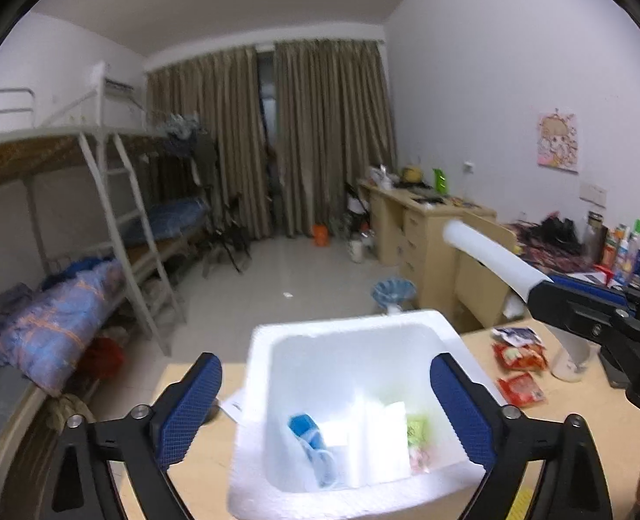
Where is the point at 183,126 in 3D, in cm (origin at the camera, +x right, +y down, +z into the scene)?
(-137.2, -137.0, 221.1)

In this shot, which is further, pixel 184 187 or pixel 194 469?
pixel 184 187

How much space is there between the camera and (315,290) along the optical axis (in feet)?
7.250

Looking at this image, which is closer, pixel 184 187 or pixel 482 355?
pixel 482 355

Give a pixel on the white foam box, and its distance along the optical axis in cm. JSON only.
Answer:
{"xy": [350, 505], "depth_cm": 8.8}

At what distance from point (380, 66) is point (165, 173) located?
3.233 meters

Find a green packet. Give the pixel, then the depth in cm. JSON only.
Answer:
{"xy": [417, 431], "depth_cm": 20.8}

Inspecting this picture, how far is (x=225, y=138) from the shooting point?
3.069 m

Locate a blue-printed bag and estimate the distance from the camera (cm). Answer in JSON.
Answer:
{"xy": [313, 444], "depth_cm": 17.3}

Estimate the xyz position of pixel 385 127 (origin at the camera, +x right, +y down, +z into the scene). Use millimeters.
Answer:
(846, -1748, 3144)

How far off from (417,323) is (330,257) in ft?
8.556

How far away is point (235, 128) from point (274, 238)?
1.594m

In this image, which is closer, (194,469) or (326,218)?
(194,469)

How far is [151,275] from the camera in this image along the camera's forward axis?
2.023 metres

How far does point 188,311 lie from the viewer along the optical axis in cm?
196.8

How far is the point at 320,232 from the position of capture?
3172 mm

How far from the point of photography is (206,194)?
3.261m

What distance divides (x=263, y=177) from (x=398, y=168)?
175.0 cm

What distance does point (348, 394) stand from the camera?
0.252 m

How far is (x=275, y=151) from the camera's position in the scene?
11.053 ft
